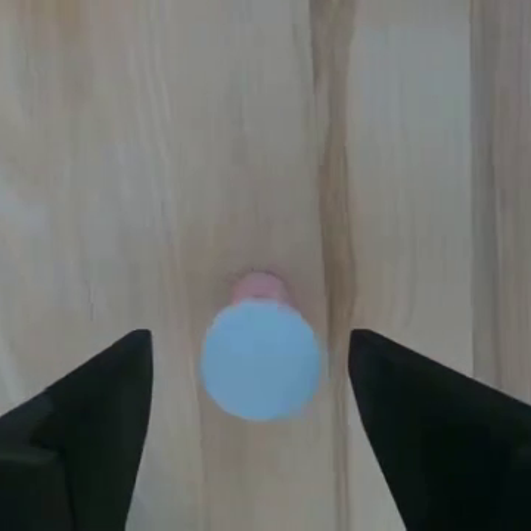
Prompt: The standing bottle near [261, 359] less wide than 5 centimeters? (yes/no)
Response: yes

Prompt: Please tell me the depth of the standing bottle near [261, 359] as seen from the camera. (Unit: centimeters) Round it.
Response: 10 centimeters

